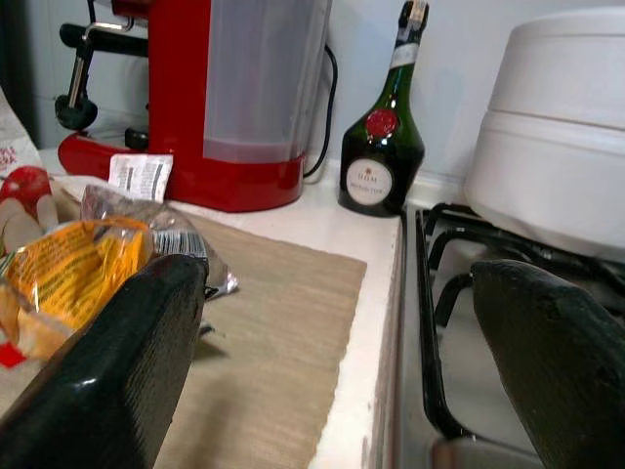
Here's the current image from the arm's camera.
In this image, the depth of the spot at (445, 235) is roughly 0.324 meters.
Looking through the camera, the spot at (591, 385) is about 0.061 meters away.
Checking the spot at (251, 286) against the spot at (437, 342), the farther from the camera turns out to be the spot at (251, 286).
Between the spot at (422, 185) and the spot at (18, 416), the one more in the foreground is the spot at (18, 416).
The 3D distance between the spot at (445, 235) and the spot at (591, 385) comes to 0.272 meters.
The distance between the lens and the spot at (365, 291) is 0.288 meters.
The spot at (18, 416) and the spot at (437, 342) sit about 0.200 meters from each other.
